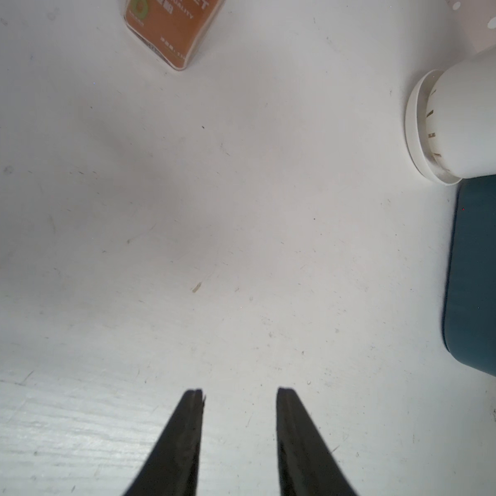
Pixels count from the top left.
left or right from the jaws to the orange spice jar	left
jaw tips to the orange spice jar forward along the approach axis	4.7 inches
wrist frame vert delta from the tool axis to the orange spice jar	up by 4.7 inches
